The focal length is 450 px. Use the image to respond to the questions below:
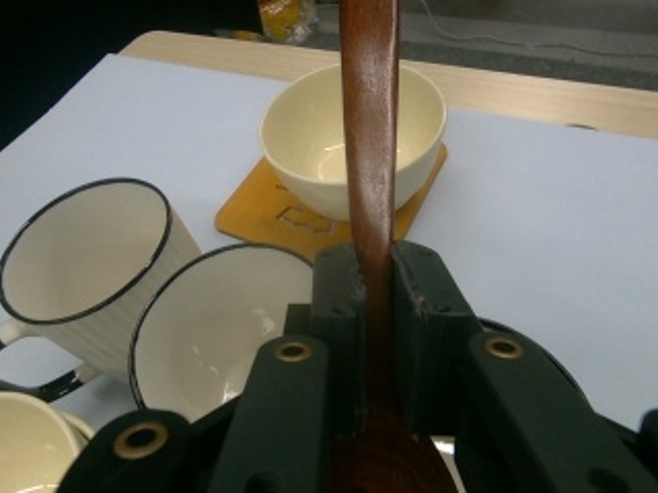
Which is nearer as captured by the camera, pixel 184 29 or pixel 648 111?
pixel 648 111

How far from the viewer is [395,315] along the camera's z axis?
0.094 metres

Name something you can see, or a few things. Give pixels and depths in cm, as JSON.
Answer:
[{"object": "wooden spoon", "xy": [371, 132], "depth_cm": 9.5}]

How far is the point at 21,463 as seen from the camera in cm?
20.1

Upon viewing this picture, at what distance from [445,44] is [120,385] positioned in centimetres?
163.3

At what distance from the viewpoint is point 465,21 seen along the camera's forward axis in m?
1.655

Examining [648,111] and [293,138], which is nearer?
[293,138]

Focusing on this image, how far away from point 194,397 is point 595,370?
0.208 meters

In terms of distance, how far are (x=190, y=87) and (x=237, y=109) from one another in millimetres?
75

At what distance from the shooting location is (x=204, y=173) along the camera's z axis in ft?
1.247

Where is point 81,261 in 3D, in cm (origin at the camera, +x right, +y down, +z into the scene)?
(-14.6, 0.9, 26.2)

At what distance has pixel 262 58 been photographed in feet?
1.689

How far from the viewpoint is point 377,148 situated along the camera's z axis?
3.74 inches

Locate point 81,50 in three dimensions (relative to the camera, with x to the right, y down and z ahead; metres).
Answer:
(-0.656, -0.520, 1.179)

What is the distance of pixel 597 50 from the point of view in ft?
4.691

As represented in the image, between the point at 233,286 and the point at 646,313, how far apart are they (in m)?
0.229

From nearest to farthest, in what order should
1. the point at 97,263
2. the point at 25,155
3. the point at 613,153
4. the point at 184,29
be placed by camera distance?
the point at 97,263, the point at 613,153, the point at 25,155, the point at 184,29

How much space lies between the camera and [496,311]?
0.869 ft
